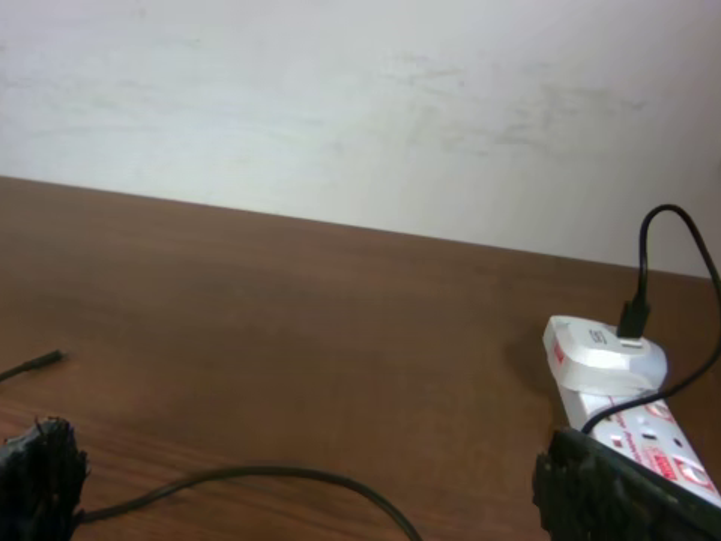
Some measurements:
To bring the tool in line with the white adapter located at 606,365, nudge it right.
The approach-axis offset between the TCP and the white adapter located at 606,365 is 19.9 cm.
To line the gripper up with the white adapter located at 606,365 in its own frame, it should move 19.4 cm right and 12.4 cm down.
